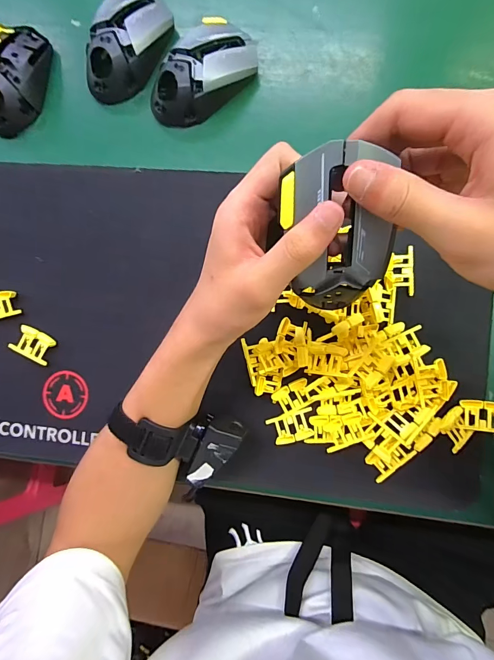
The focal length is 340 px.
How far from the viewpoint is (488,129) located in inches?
5.60

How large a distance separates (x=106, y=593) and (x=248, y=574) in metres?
0.225

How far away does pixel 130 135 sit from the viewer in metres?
0.397

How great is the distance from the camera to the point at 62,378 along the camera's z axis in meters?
0.356

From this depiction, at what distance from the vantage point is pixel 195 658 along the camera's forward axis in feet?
0.835

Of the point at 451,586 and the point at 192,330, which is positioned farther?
the point at 451,586

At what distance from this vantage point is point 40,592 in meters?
0.246

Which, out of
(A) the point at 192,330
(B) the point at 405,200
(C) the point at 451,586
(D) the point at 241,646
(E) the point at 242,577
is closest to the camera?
(B) the point at 405,200

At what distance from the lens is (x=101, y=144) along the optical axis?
15.76 inches

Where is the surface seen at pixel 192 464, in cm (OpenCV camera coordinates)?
(-4.6, 11.5, 29.3)

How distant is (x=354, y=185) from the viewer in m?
0.164

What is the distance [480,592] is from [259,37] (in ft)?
2.468

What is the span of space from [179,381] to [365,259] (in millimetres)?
153

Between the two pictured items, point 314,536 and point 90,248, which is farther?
point 314,536

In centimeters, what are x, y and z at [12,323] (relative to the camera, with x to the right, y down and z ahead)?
(-24.5, -0.6, 36.9)

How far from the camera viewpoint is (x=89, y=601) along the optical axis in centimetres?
24.6

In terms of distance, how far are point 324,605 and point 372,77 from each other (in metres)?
0.563

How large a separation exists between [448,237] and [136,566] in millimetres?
1031

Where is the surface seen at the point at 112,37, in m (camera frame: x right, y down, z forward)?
(-0.132, -0.288, 0.353)

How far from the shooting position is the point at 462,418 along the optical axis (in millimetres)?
297

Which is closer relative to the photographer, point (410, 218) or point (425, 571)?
point (410, 218)

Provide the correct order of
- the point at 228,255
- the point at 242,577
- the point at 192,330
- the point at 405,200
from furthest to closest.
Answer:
1. the point at 242,577
2. the point at 192,330
3. the point at 228,255
4. the point at 405,200

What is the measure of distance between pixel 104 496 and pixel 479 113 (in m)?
0.339
